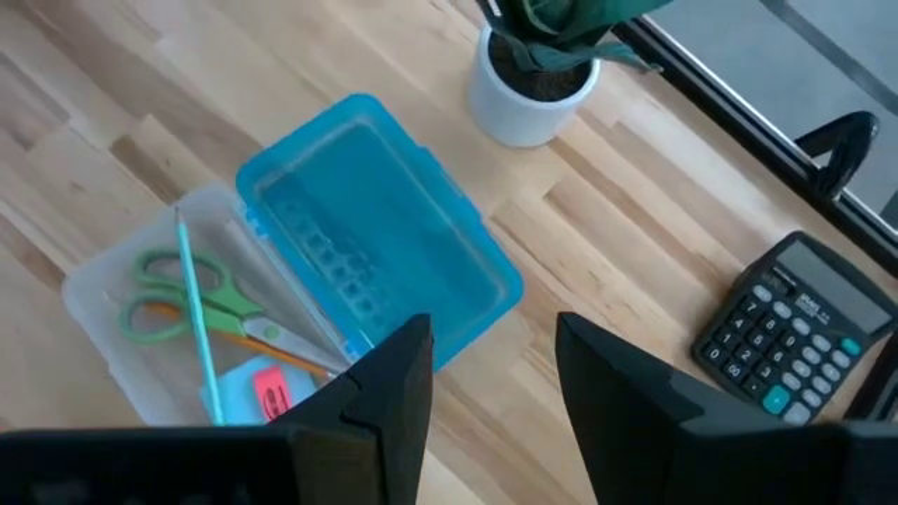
Please say if the green-handled scissors at pixel (177, 293) is on the left or right of the tool. Answer: left
What side-to-side motion aligns the claw with the black calculator at pixel (786, 330), in cm? Answer: 27.5 right
tcp to the black calculator at pixel (786, 330) along the approach axis, how far
Report lengths in cm. Just the number. Answer: 24.9
From the tips of the fingers, how far forward along the approach axis is the green-handled scissors at pixel (177, 293), in cm? Just the number. Answer: 22.8
